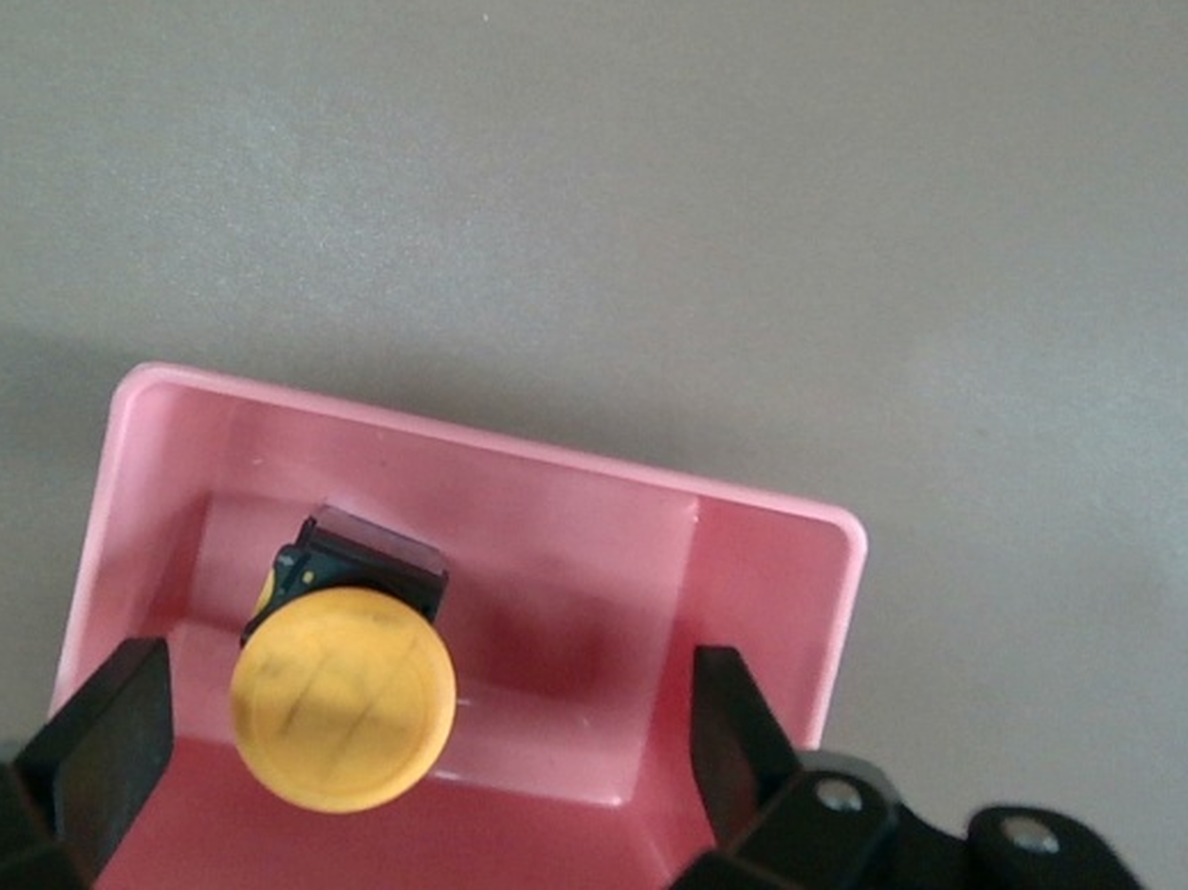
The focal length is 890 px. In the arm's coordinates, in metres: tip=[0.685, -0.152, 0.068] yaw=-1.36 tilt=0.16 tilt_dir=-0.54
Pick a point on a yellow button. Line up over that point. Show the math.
Yellow button: at (344, 696)
Where the gripper would land: (439, 666)
Gap right in the picture ≈ -0.017 m
Gap up in the picture ≈ 0.001 m
Picture right, in the arm's axes = (cos(yaw), sin(yaw)) = (cos(-1.36), sin(-1.36)) = (0.209, -0.978)
Picture up, in the arm's axes = (-sin(yaw), cos(yaw)) = (0.978, 0.209)
Move = gap right × picture right + gap up × picture up = -0.017 × (0.209, -0.978) + 0.001 × (0.978, 0.209) = (-0.003, 0.017) m
Goal = tip + move = (0.685, -0.152) + (-0.003, 0.017) = (0.682, -0.135) m
Distance to move = √((-0.003)² + 0.017²) = 0.017 m
Lined up before moving (within 0.02 m)? 0.017 < 0.02, so yes
